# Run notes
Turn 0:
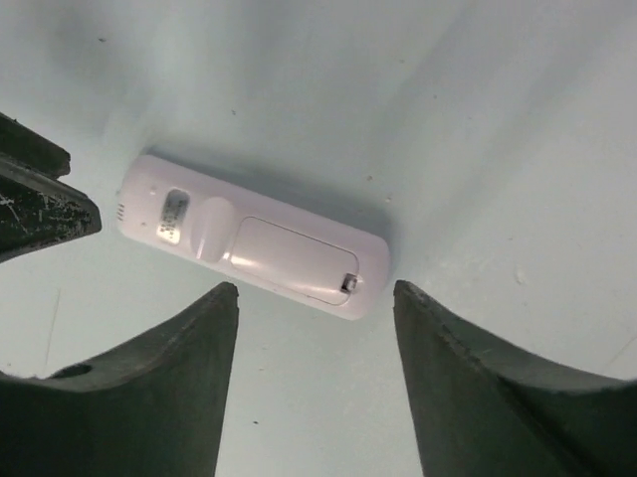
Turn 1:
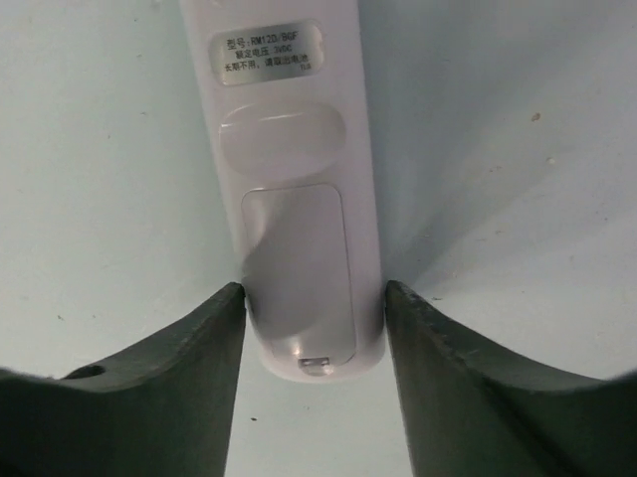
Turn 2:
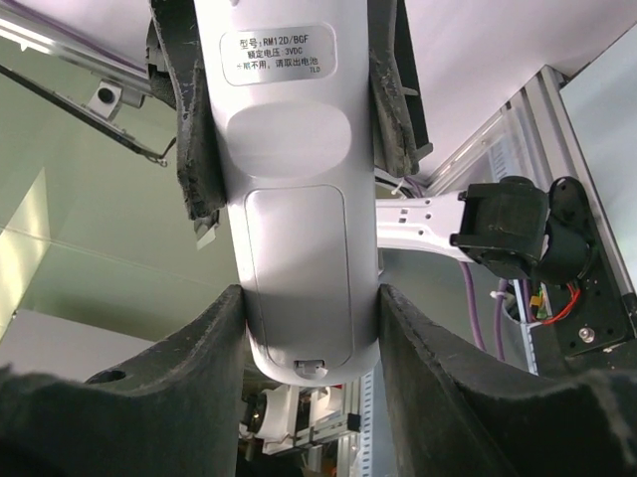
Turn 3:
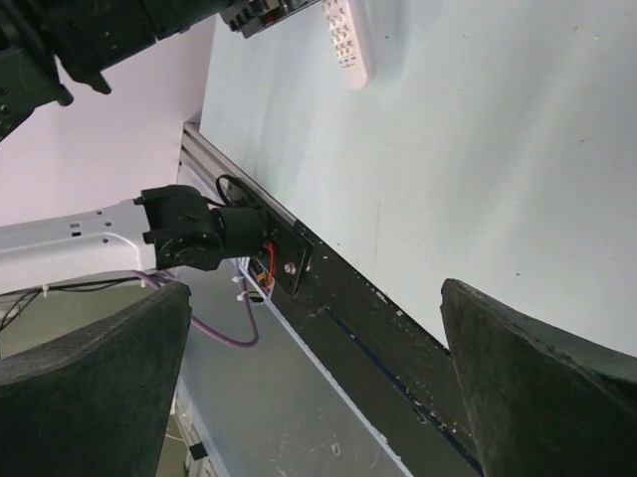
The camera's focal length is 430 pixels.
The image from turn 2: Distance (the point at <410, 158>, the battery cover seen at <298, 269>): 1.8 inches
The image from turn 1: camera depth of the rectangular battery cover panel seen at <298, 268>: 4.8 inches
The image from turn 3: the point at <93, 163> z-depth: 27.2 inches
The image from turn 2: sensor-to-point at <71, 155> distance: 46.9 inches
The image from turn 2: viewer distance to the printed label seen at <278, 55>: 4.2 inches
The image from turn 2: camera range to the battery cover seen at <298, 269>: 5.0 inches
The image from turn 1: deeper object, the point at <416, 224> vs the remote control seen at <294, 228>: the point at <416, 224>
